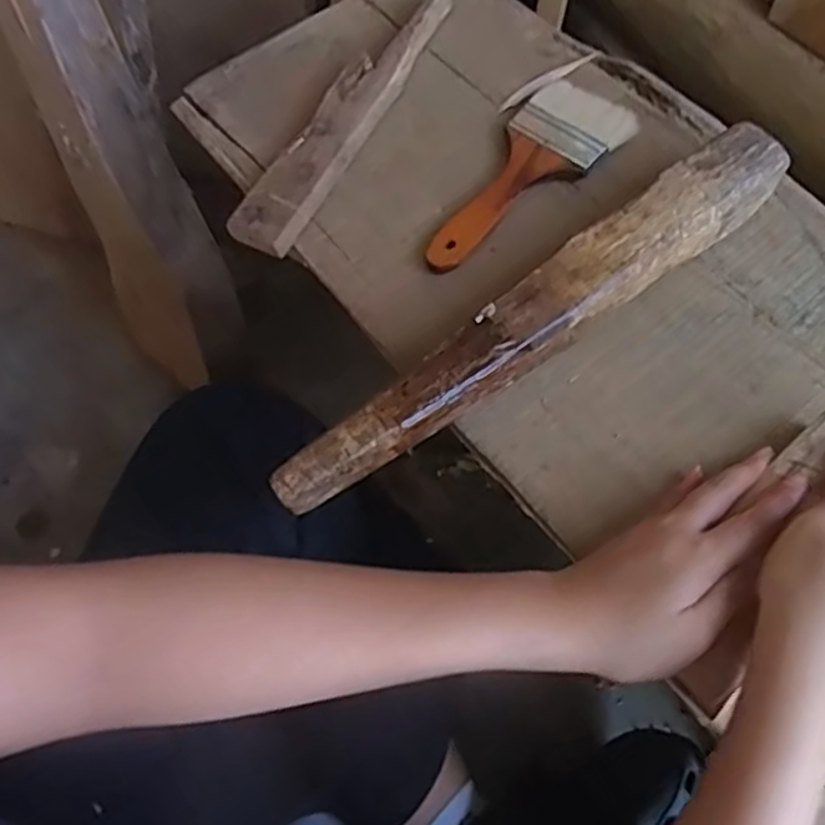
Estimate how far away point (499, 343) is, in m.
0.45
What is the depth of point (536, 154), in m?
0.54
